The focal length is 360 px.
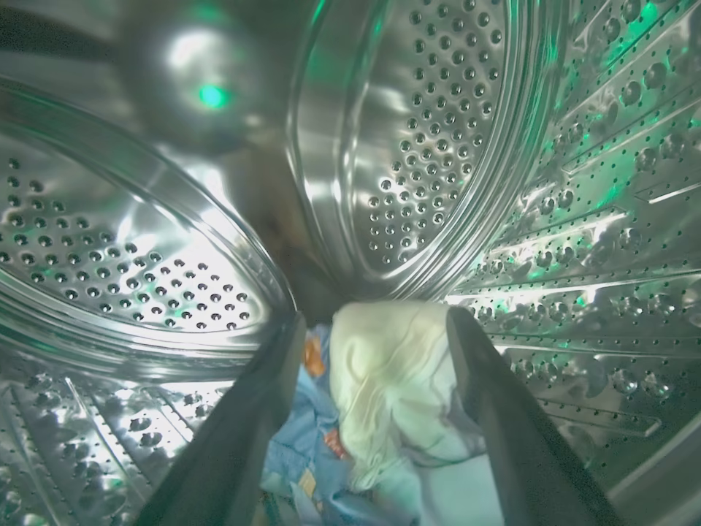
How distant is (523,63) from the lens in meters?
0.27

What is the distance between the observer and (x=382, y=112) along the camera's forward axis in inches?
11.44

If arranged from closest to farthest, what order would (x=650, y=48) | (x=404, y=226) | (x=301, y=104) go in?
(x=650, y=48) < (x=301, y=104) < (x=404, y=226)

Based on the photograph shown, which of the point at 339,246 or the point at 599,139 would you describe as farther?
the point at 339,246

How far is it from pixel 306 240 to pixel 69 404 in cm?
22.2

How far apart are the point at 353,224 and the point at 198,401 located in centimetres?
20.8

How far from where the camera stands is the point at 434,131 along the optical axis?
0.30 m

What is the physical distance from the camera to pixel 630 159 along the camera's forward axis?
0.666ft

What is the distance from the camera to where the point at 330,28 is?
23.4 centimetres

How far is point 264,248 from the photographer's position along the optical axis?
1.054 feet

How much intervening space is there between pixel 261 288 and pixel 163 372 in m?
0.12

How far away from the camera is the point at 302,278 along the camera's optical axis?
342 millimetres

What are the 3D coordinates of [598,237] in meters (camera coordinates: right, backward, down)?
(0.164, -0.224, -0.017)

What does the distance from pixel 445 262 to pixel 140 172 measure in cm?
26.8

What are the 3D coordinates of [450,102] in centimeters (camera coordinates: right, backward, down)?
(8.2, -29.0, -13.4)

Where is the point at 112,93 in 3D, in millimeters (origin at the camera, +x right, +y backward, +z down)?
(-160, -248, -114)

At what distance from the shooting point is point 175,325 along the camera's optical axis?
0.36m

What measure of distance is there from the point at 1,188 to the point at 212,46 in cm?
19.4

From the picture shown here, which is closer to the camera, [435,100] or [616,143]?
[616,143]

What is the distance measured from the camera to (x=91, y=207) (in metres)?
0.29

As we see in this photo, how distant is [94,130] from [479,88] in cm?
29.1

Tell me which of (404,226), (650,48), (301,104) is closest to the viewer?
(650,48)

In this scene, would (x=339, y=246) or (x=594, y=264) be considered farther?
(x=339, y=246)
